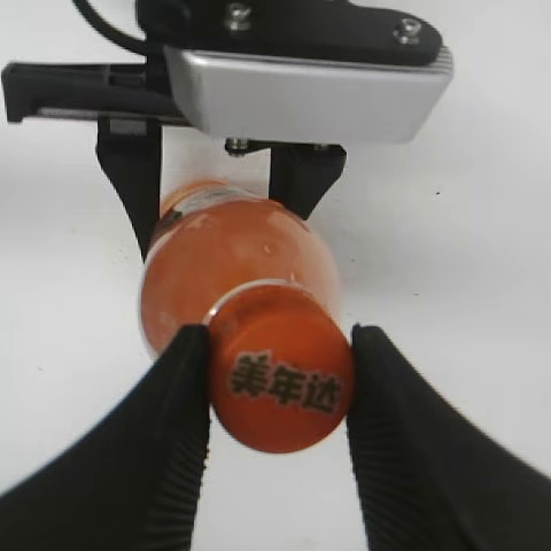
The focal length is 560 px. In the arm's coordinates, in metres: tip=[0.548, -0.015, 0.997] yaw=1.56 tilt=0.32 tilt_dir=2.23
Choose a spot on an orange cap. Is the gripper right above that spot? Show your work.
Orange cap: pixel (281, 382)
Going straight down, the gripper lands at: (281, 372)
Error right in the image ≈ -0.005 m
Error up in the image ≈ 0.006 m
Image right, in the arm's axes = (cos(yaw), sin(yaw)) = (cos(1.56), sin(1.56)) = (0.011, 1.000)
Image up, in the arm's axes = (-sin(yaw), cos(yaw)) = (-1.000, 0.011)
Move = error right × image right + error up × image up = -0.005 × (0.011, 1.000) + 0.006 × (-1.000, 0.011) = (-0.006, -0.005) m
Goal = tip + move = (0.548, -0.015) + (-0.006, -0.005) = (0.542, -0.020) m
Distance to move = √((-0.006)² + (-0.005)²) = 0.008 m
Lined up (within 0.02 m)? 0.008 < 0.02, so yes
